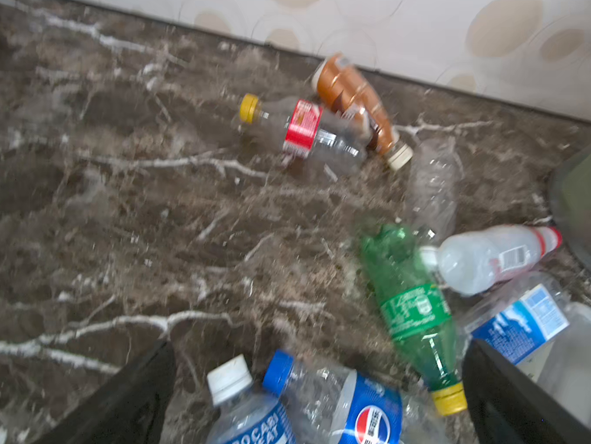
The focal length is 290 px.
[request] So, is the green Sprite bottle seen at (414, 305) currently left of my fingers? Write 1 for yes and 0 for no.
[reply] 0
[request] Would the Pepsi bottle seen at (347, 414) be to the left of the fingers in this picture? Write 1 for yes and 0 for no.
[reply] 0
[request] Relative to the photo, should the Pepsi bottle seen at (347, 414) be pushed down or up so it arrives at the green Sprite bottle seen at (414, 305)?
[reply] Up.
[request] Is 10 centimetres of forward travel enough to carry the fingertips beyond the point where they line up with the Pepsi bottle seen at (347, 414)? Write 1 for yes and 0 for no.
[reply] 1
